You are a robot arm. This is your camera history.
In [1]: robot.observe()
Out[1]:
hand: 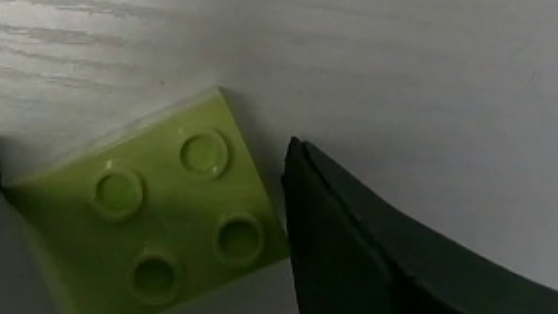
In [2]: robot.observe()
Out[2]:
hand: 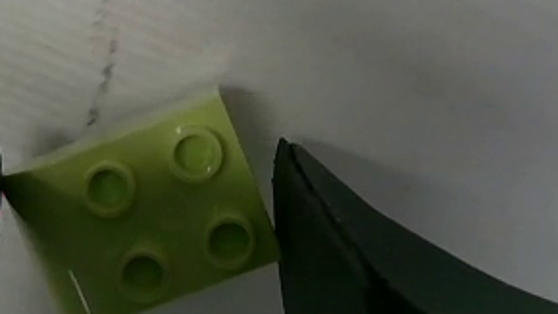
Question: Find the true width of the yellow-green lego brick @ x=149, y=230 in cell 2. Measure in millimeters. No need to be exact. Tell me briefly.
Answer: Maybe 42 mm.

